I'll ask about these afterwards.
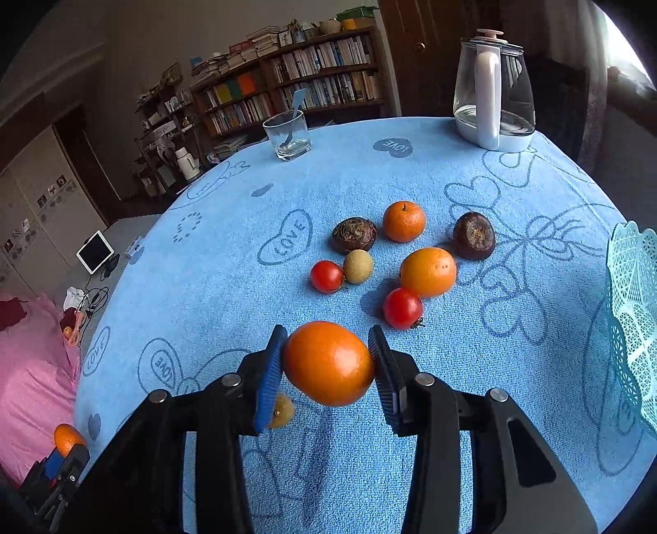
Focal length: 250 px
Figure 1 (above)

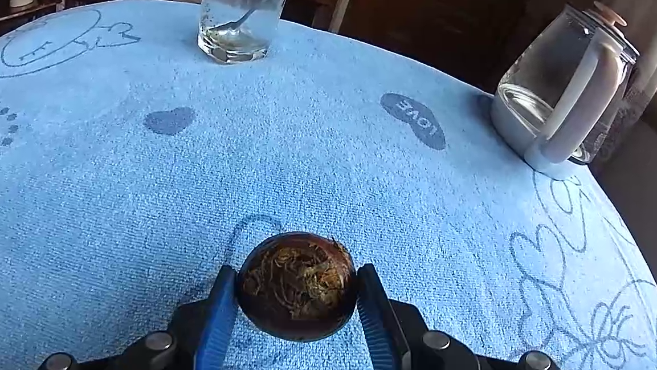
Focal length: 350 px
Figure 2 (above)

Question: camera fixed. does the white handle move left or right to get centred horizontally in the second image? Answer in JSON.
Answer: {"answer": "left"}

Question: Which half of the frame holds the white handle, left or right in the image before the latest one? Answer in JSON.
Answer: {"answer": "right"}

